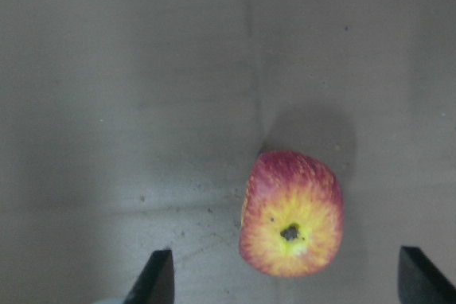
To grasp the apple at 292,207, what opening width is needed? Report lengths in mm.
It's about 53 millimeters across.
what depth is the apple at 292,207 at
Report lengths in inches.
About 7.4 inches from the camera.
